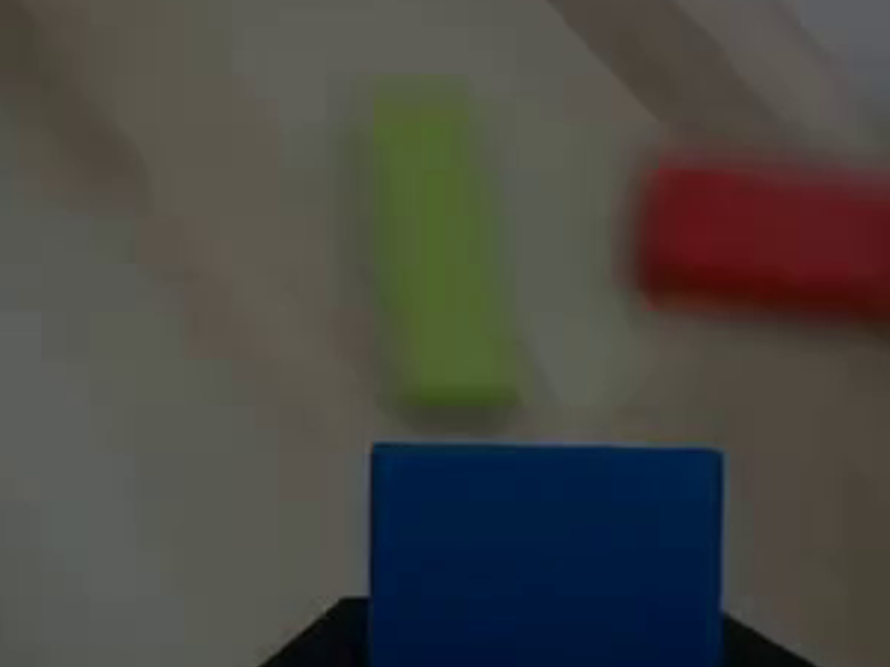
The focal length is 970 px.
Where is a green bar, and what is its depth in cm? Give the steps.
Position in the image: (443, 244)
Opposite edges: (372, 265), (501, 242)
Size in pixels = √((501 - 372)² + (265 - 242)²) = 131 px
Actual size ≈ 3.1 cm
Depth = focal length · actual size / size in pixels = 970 · 3.1 / 131 = 23.0 cm
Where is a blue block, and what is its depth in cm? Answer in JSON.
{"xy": [547, 603], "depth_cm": 8.3}
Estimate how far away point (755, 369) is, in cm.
22.5
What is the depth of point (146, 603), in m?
0.197
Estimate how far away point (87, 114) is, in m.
0.228
